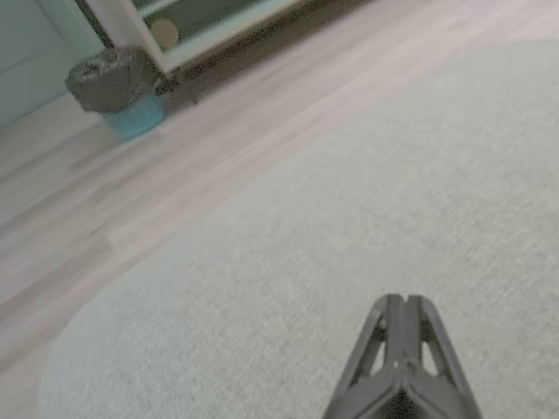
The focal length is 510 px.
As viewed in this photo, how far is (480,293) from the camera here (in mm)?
220

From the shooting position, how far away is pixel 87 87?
1.802 m

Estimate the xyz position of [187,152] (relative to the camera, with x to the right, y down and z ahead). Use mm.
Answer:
(-264, -167, 1661)

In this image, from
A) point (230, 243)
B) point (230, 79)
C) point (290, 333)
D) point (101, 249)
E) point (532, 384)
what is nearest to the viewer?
point (532, 384)

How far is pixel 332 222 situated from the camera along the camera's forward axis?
334 mm

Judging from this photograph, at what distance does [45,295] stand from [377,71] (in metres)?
1.058

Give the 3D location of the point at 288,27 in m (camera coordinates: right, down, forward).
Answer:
(0.052, -0.769, 2.305)

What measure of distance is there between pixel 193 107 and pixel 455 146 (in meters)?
1.715

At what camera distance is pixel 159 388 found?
0.296 m

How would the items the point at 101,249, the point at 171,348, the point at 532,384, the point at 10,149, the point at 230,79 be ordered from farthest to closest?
the point at 10,149 → the point at 230,79 → the point at 101,249 → the point at 171,348 → the point at 532,384

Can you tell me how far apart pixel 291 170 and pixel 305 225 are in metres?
0.092

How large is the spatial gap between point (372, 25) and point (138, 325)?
69.34 inches

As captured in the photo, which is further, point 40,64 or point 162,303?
point 40,64

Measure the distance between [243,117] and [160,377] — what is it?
56.90 inches

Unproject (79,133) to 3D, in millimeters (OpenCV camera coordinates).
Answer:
(-781, -294, 2314)

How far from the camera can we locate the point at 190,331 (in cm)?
32.0

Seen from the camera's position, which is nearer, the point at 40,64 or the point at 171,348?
the point at 171,348

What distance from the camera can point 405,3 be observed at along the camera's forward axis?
1934 millimetres

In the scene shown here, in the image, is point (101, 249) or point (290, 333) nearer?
point (290, 333)

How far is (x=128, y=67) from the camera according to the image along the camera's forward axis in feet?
5.911

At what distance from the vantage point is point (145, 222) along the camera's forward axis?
141.3cm

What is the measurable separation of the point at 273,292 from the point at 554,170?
17.6 centimetres

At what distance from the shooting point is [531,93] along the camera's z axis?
0.352 meters
